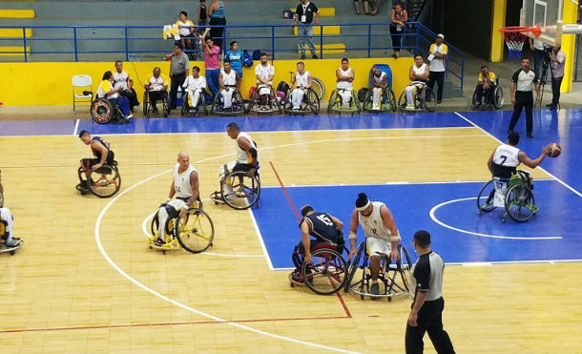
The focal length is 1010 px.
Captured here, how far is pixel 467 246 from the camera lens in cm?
1658

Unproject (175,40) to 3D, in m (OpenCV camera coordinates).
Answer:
(-3.31, -3.89, 28.81)

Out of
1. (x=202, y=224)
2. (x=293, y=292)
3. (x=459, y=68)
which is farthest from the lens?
(x=459, y=68)

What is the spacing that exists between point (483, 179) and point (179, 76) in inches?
389

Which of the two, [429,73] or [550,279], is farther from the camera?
[429,73]

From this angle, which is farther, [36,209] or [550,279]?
[36,209]

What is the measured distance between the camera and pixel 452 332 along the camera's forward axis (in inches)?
516

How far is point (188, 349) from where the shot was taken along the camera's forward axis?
12.6m

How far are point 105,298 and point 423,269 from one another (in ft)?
17.1

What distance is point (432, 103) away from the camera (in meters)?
28.0

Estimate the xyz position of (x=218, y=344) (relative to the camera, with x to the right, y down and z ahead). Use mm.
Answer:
(-923, 2122, 12773)

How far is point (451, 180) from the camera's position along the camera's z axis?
20.5 m

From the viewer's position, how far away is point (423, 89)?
2738 cm

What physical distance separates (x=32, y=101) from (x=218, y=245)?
13.3m

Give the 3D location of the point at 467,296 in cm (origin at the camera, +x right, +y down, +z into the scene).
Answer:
(252, 170, 1437)

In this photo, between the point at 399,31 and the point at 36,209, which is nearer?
the point at 36,209

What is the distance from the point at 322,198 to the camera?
1914cm

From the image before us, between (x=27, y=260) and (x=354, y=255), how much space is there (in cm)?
512

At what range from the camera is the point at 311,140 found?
23984 mm

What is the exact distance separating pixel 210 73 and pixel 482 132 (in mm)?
7590

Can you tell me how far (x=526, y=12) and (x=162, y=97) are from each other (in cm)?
1435

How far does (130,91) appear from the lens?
87.4 ft

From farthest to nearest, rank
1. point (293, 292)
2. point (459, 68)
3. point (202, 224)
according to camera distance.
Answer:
point (459, 68) → point (202, 224) → point (293, 292)
